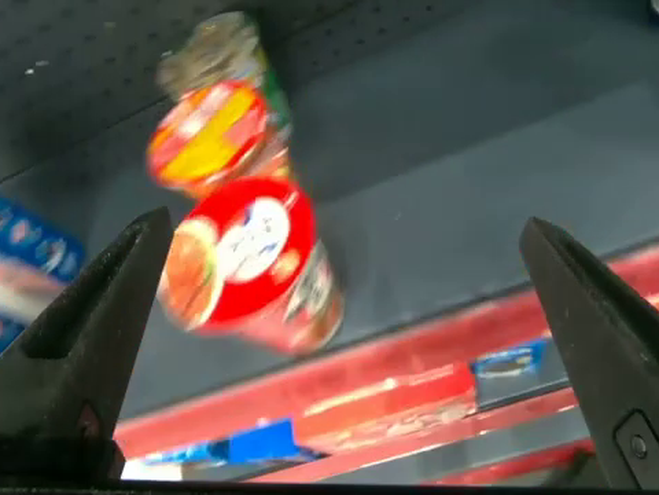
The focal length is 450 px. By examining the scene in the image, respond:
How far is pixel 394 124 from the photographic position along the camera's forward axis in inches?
16.19

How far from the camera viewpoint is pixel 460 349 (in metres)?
0.319

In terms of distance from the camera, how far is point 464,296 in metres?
0.317

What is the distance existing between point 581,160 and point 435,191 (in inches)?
4.14

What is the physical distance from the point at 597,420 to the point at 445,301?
0.226 meters

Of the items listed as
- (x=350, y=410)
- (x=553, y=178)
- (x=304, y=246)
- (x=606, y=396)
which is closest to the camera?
(x=606, y=396)

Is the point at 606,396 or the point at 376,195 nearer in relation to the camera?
the point at 606,396

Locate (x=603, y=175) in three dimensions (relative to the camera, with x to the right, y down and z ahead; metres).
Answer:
(0.194, -0.051, 0.325)

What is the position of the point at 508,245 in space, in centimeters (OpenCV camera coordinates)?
(12.7, -0.1, 32.4)

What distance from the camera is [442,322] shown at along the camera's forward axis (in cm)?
31.4

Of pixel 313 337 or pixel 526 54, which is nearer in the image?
pixel 313 337

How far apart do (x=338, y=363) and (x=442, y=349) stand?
0.244 feet

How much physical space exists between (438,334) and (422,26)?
12.51 inches

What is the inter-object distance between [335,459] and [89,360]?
2.187 feet

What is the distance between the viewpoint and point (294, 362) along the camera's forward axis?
0.331 metres

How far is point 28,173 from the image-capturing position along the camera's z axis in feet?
1.689

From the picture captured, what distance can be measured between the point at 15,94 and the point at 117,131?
99 mm

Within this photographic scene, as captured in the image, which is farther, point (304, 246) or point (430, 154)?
point (430, 154)

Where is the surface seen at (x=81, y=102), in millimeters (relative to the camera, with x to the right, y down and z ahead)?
(-259, -152, 459)

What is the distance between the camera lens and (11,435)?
0.064 m

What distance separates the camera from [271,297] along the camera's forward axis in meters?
0.244

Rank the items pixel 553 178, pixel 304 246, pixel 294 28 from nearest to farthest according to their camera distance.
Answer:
pixel 304 246 → pixel 553 178 → pixel 294 28

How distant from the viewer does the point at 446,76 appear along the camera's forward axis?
1.364ft
